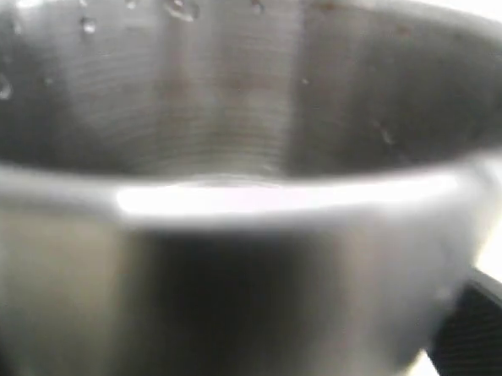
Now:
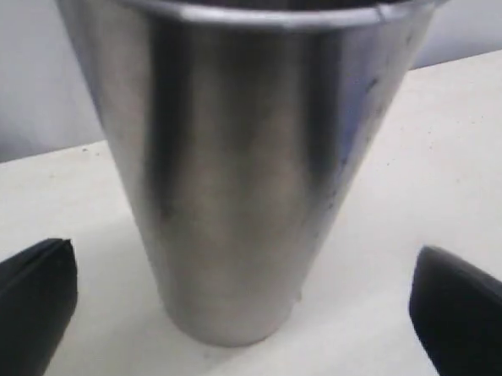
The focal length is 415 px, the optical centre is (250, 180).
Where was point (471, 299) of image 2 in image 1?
on the gripper
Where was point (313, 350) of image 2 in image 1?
out of view
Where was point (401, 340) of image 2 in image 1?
out of view
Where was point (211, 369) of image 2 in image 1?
out of view
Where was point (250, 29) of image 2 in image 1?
moved
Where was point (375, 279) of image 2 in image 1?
out of view
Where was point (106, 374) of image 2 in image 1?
out of view
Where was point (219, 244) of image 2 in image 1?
out of view
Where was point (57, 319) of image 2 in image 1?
on the gripper
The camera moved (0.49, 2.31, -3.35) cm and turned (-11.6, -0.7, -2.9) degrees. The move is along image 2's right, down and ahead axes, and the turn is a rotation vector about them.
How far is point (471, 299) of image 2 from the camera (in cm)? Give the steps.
Match in image 1: it moves with the camera, so can't triangulate
Depth by eye ≈ 9.4 cm
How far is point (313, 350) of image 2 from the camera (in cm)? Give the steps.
Match in image 1: out of view, so can't triangulate
Depth by eye ≈ 17.2 cm
